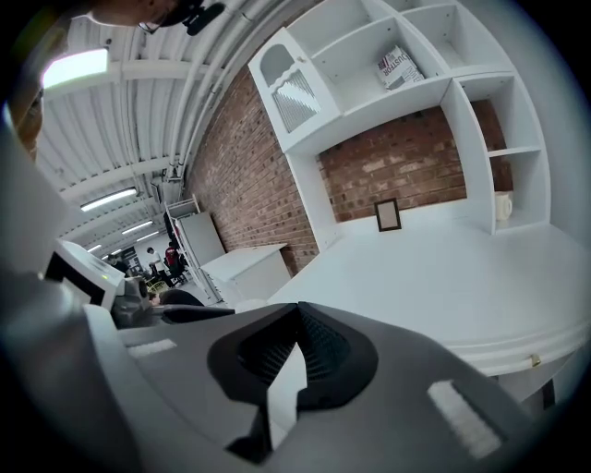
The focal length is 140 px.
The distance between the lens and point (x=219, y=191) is 1.775 metres.
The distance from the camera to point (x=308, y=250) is 1.136 metres.
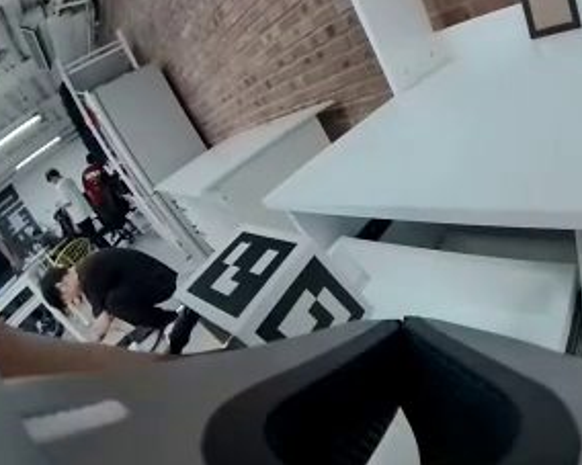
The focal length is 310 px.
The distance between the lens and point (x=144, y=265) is 2.241 metres.
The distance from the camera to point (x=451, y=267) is 0.322 metres.
